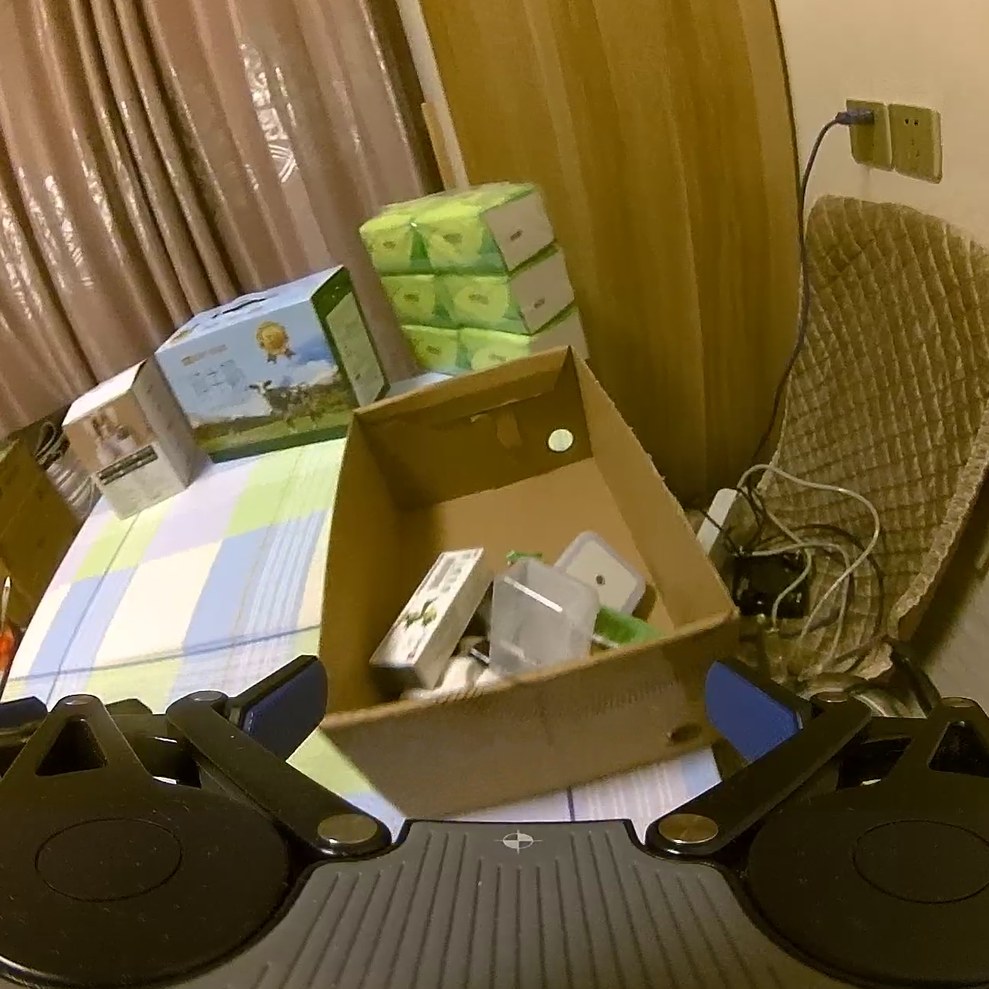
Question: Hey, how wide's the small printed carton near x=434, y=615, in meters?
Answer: 0.044 meters

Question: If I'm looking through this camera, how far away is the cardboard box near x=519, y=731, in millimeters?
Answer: 286 millimeters

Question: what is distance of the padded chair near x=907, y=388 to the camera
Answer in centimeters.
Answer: 56.6 centimeters

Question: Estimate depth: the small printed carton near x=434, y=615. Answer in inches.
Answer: 15.3 inches

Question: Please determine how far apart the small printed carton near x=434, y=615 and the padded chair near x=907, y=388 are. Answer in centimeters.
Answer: 59.3 centimeters

